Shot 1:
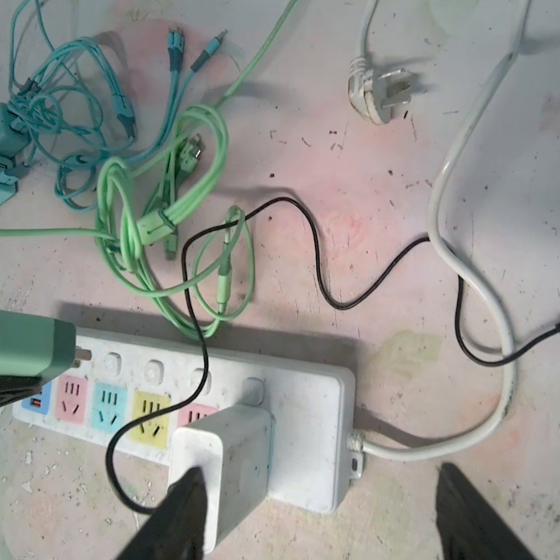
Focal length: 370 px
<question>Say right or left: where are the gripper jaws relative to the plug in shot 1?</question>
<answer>left</answer>
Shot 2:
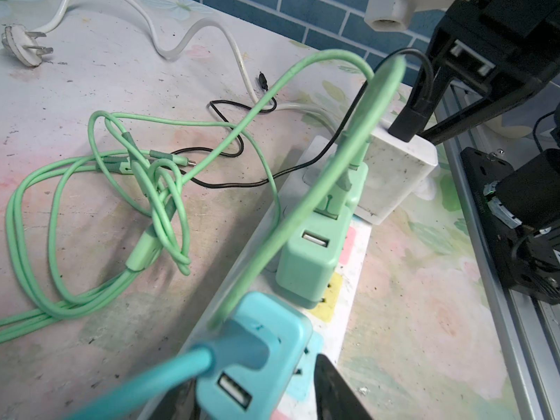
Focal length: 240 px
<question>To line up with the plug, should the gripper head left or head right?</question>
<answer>left</answer>
